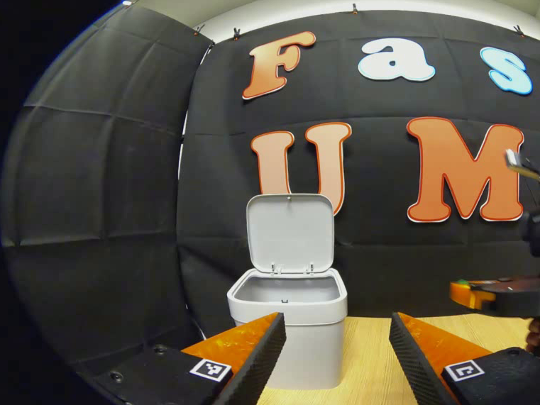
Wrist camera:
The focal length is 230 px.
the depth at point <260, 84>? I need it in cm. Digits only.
78.2
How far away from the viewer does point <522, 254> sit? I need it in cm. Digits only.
34.7
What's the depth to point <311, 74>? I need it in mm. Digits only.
671
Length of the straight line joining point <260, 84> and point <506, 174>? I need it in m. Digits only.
0.916
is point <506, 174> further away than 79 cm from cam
nope
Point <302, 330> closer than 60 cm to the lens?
yep
